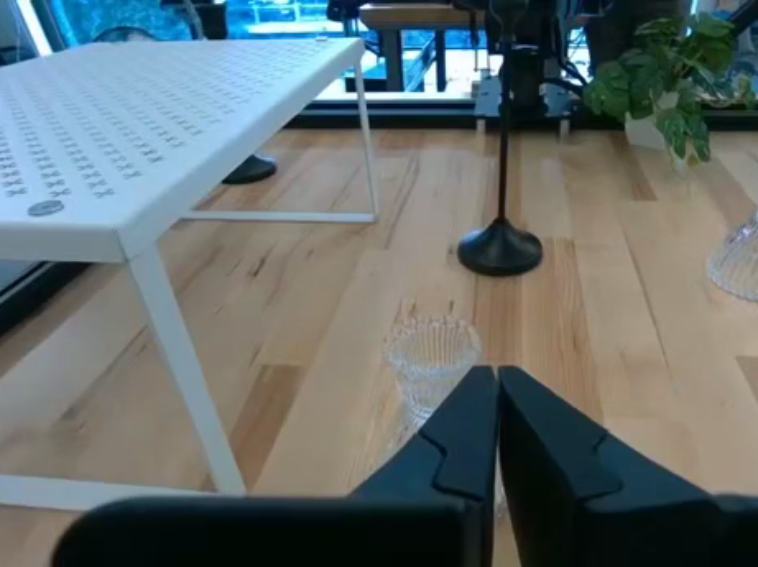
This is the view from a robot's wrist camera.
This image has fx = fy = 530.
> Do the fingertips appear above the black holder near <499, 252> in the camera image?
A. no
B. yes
A.
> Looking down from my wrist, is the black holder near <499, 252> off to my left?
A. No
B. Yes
A.
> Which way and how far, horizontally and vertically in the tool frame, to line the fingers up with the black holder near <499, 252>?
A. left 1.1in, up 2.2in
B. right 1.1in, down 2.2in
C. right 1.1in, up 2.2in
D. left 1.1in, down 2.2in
B.
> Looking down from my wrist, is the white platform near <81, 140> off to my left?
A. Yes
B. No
A.
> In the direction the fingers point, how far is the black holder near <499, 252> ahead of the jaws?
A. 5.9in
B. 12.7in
B.
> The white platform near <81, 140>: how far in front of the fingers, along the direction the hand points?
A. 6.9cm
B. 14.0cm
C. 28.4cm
B.
